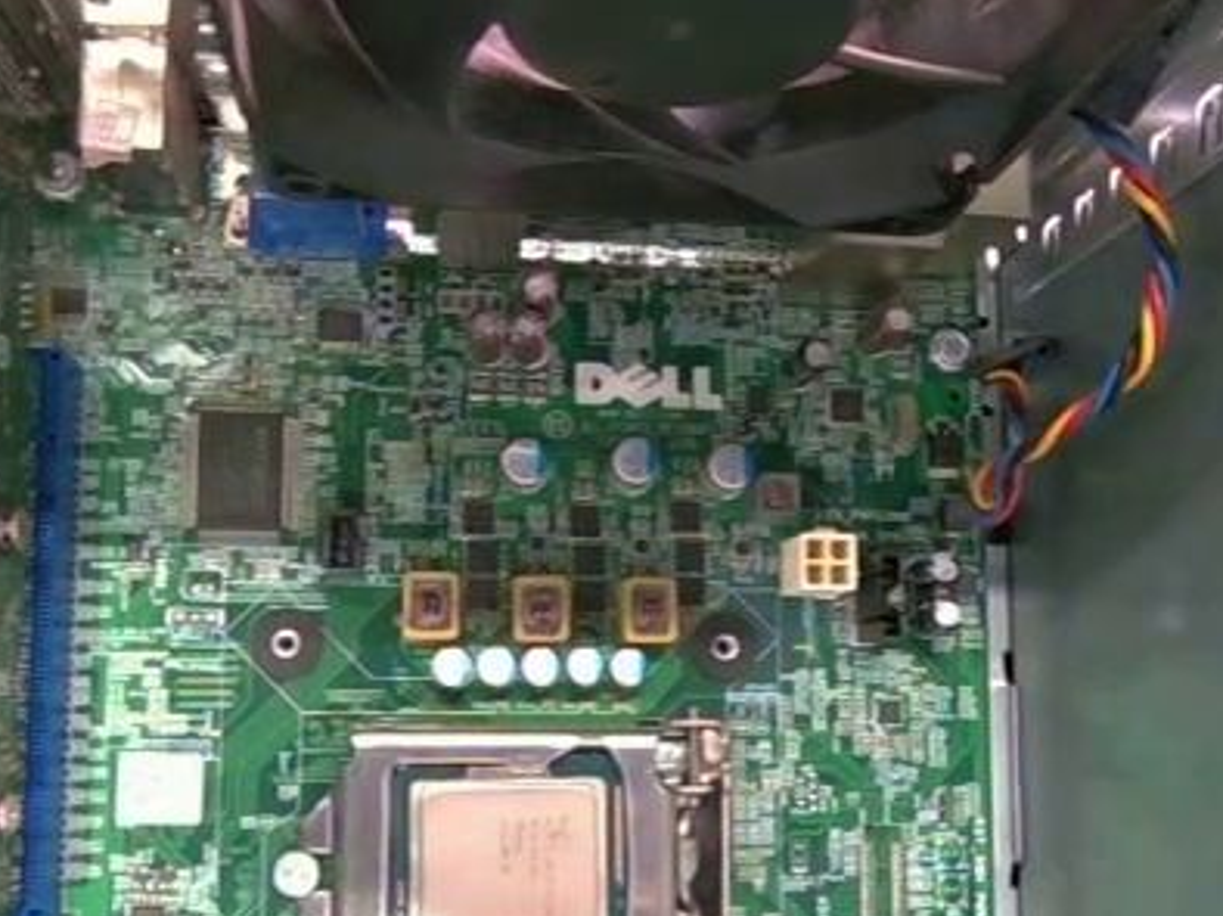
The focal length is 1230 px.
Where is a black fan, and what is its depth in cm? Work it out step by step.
Pixel: (622, 29)
Endpoints: (228, 35), (1134, 35)
Span in the image = 1134 - 228 = 906 px
True span ≈ 9.4 cm
Depth = focal length · true span / span in the image = 1230 · 9.4 / 906 = 12.8 cm
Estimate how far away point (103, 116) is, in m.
0.184
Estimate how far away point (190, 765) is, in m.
0.201
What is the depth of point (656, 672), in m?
0.215
